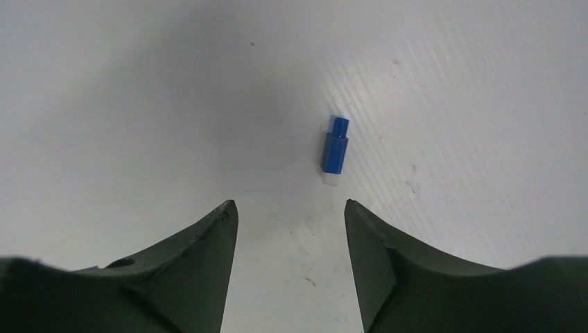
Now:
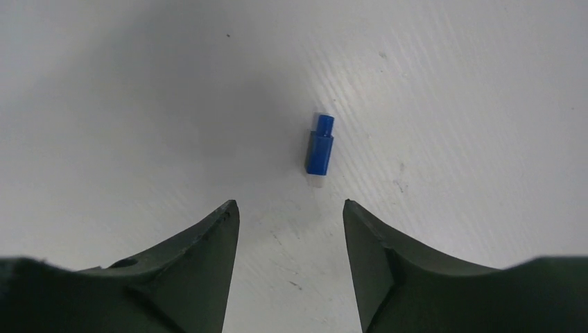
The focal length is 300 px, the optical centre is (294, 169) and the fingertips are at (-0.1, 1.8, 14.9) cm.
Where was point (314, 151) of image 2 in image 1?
[329, 151]
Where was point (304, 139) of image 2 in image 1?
[320, 139]
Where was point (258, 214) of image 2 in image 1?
[275, 210]
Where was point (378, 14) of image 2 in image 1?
[392, 24]
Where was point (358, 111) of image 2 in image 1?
[371, 114]
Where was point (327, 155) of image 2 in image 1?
[342, 155]
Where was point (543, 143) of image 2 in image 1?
[555, 148]
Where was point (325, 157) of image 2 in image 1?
[339, 157]
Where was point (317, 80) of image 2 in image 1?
[333, 84]
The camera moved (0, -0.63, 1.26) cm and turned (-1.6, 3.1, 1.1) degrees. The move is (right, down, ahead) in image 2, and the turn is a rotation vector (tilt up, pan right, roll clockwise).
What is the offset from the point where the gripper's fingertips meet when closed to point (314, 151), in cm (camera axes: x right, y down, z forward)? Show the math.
In image 1: (329, 151)
Lens distortion: small
With the camera's turn undone = (329, 151) rotated by (1.6, -3.1, -1.1) degrees = (312, 142)
Disparity in y = 142 - 151 = -9 px, too small to triangulate
Depth ≈ 17.9 cm
Right of the camera = (x - centre x) · depth / focal length = (314 - 294) · 17.9 / 300 = 1.2 cm
Down from the camera = (y - centre y) · depth / focal length = (151 - 169) · 17.9 / 300 = -1.1 cm
From the fingertips = (right, down, depth) - fingertips = (1.2, -1.1, 17.9) - (-0.1, 1.8, 14.9) = (1.3, -2.9, 3.0) cm
If I closed now, would that point be between the fingertips? no
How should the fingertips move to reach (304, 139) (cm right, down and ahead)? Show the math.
In image 1: (320, 139)
Lens distortion: small
With the camera's turn undone = (320, 139) rotated by (1.6, -3.1, -1.1) degrees = (303, 130)
Disparity in y = 130 - 139 = -9 px, too small to triangulate
Depth ≈ 18.4 cm
Right of the camera = (x - centre x) · depth / focal length = (304 - 294) · 18.4 / 300 = 0.6 cm
Down from the camera = (y - centre y) · depth / focal length = (139 - 169) · 18.4 / 300 = -1.8 cm
From the fingertips = (right, down, depth) - fingertips = (0.6, -1.8, 18.4) - (-0.1, 1.8, 14.9) = (0.7, -3.6, 3.5) cm
If I closed now, would that point be between the fingertips? no
